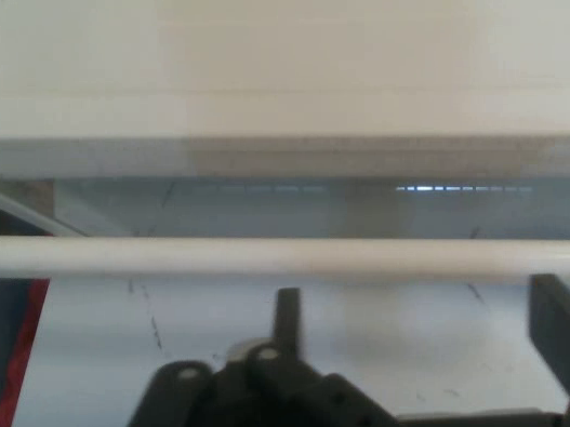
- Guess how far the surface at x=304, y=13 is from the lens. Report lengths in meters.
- 0.293m
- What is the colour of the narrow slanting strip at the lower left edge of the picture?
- The narrow strip is red.
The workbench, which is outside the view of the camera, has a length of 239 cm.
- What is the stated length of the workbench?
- 239 cm
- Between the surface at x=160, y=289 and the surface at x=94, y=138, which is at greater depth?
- the surface at x=160, y=289
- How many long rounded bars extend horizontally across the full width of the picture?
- One bar
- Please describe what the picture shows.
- The picture shows a close view of pale, smooth surfaces with some dark scuff marks, with blurred dark gripper parts in the foreground.
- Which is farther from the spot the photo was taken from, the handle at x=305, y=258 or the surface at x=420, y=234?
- the surface at x=420, y=234
